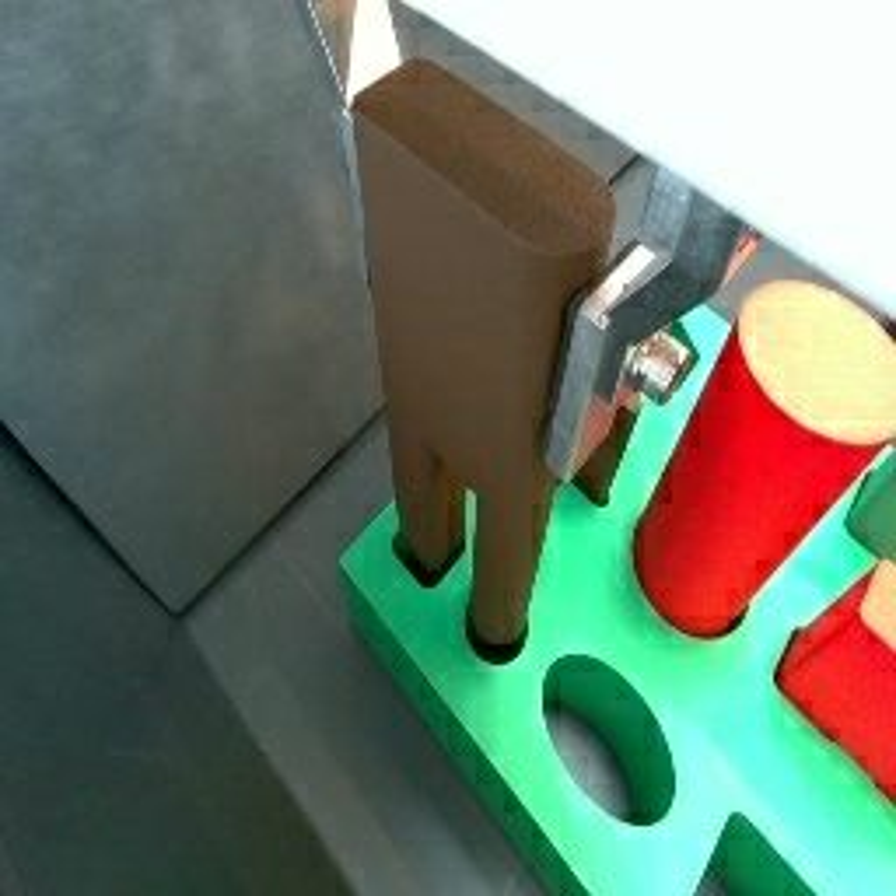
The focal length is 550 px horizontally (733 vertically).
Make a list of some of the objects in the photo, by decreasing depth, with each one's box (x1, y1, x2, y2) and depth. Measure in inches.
1. green block: [847, 452, 896, 560]; 9.5 in
2. green board with holes: [343, 308, 896, 896]; 8.0 in
3. red block: [777, 564, 896, 802]; 7.6 in
4. red cylinder: [634, 322, 882, 637]; 6.8 in
5. red block: [634, 284, 896, 637]; 6.0 in

